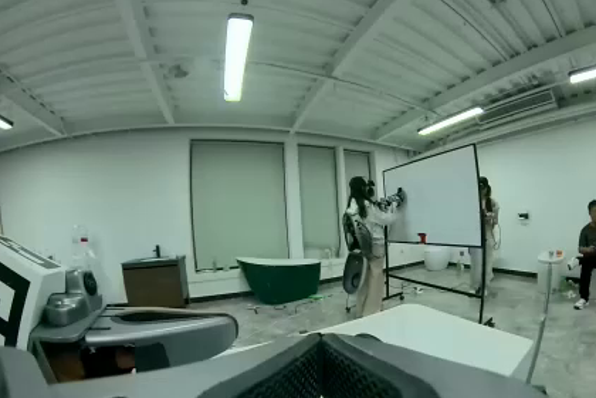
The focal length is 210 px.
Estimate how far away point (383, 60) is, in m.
2.50
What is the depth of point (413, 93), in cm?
323.0
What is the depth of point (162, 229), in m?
3.39
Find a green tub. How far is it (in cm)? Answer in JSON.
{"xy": [277, 279], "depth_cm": 339.6}
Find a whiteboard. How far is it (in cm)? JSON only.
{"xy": [432, 203], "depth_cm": 234.2}
